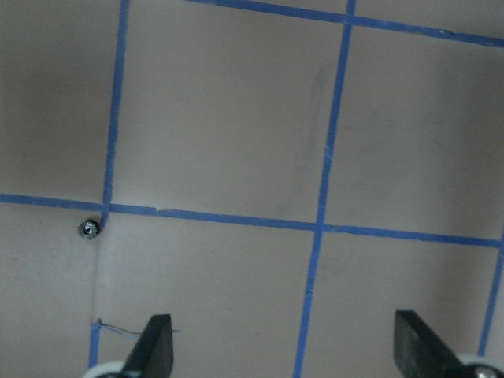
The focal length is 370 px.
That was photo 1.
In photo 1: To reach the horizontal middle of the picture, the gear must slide right.
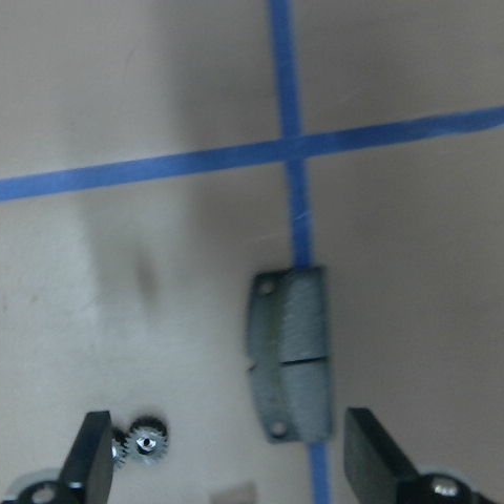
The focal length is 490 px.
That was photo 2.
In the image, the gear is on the left.
